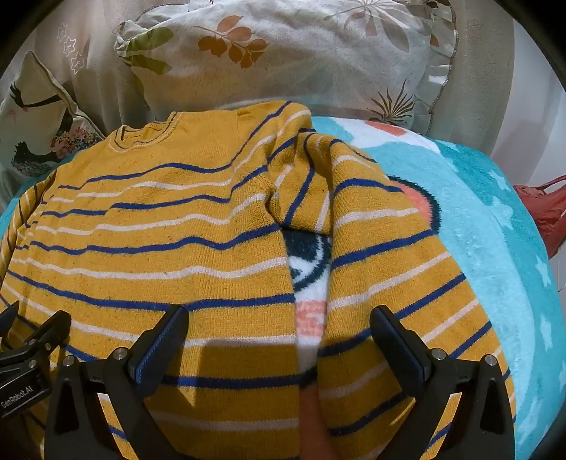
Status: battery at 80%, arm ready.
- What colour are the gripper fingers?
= Black
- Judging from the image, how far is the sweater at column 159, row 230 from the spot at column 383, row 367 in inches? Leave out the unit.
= 5.7
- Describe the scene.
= A striped long-sleeved top is laid out on a patterned cloth, with a floral pillow behind it. Black gripper fingers reach in from the bottom of the view. A reddish item is partly visible at the right edge.
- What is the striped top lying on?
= A patterned blue cloth
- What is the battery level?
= 80%
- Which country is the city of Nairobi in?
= Nairobi is in Kenya.
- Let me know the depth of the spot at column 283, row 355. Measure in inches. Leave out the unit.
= 3.2
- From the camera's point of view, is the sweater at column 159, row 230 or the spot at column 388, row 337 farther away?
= sweater at column 159, row 230
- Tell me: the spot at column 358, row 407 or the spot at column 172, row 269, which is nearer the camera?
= spot at column 358, row 407
